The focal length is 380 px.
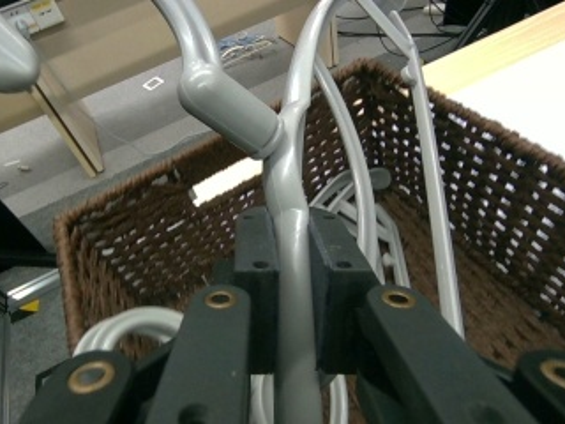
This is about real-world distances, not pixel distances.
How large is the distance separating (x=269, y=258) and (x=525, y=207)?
20.6 cm

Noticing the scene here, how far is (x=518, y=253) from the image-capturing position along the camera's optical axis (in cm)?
25.6

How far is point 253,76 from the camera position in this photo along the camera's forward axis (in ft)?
6.234

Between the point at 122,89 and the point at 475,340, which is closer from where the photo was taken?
the point at 475,340

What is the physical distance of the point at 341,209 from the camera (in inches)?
12.67

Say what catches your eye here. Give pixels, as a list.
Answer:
- grey plastic hanger [286,230]

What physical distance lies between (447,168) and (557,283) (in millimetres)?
94

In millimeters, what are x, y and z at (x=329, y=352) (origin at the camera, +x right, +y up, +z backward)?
(10, -30, -81)

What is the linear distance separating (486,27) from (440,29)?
1.153 feet

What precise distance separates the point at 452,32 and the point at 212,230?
1.826 meters

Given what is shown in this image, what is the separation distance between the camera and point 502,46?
0.533 meters

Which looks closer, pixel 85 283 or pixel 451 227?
pixel 85 283

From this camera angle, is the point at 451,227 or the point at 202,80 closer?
the point at 202,80

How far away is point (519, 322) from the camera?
265 millimetres

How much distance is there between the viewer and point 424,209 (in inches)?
12.78

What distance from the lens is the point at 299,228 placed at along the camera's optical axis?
0.097m

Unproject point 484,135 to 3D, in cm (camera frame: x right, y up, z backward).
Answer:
(11.7, 4.5, -23.1)

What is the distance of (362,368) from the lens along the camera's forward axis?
0.077 meters
